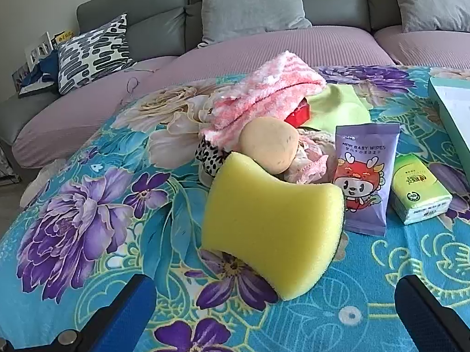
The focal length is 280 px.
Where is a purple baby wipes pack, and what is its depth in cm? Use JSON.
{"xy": [364, 179], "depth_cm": 22.3}
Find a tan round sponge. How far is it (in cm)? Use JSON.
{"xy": [270, 143], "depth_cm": 22.7}
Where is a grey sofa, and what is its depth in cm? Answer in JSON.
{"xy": [163, 26], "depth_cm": 106.6}
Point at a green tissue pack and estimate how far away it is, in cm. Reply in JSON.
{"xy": [418, 190], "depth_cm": 21.0}
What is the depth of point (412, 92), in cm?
38.4
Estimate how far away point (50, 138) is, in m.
0.812
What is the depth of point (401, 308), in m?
0.103
